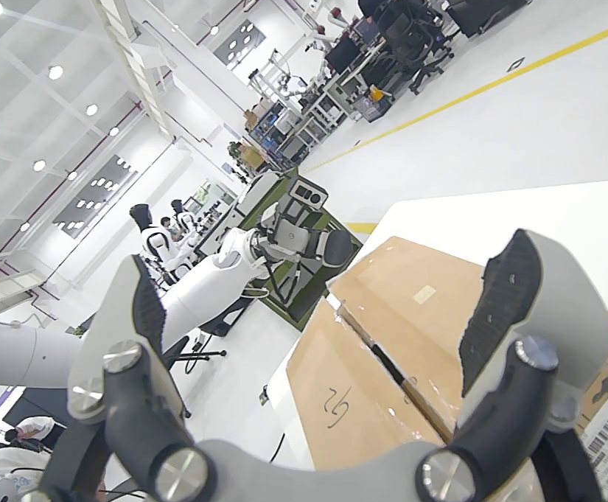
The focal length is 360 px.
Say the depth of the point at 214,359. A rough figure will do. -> 3.5 m.
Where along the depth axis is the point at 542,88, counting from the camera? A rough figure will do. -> 2.1 m.
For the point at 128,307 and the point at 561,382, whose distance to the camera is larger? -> The point at 128,307.
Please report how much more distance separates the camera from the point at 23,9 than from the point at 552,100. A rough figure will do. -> 2.0 m.
